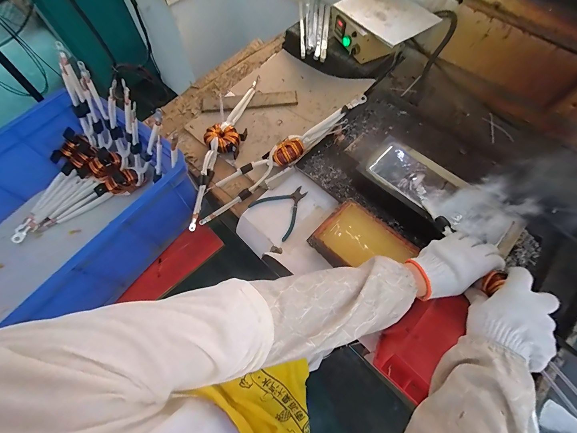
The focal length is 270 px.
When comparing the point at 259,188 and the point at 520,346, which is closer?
the point at 520,346

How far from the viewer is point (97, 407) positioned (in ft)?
0.519

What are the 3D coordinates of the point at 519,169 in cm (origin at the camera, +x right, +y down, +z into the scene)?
(49.1, -10.1, 56.5)

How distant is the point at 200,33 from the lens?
4.389 feet

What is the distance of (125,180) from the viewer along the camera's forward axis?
2.284 ft

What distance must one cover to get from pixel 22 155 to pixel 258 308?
0.788 meters

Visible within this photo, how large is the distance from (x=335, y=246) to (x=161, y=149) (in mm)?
444

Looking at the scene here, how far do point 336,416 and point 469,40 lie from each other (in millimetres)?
1460

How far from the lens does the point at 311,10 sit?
952 mm

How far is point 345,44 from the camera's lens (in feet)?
2.774

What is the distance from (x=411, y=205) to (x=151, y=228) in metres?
0.583

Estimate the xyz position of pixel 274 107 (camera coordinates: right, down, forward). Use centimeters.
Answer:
(-4.5, -34.5, 84.3)

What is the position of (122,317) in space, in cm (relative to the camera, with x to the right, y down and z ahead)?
(-12.5, 7.6, 19.9)

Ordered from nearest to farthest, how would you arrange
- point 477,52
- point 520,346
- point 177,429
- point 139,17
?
point 177,429 → point 520,346 → point 477,52 → point 139,17

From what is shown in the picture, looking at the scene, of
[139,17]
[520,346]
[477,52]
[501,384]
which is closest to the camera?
[501,384]

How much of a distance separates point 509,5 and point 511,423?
937 mm

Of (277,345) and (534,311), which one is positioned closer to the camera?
(277,345)

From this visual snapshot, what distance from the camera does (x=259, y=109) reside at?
843mm

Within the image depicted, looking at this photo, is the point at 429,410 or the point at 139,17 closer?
the point at 429,410

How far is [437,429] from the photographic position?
0.920 ft

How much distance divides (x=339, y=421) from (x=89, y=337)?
1271 mm

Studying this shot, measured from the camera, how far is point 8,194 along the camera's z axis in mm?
686

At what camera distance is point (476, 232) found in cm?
54.0
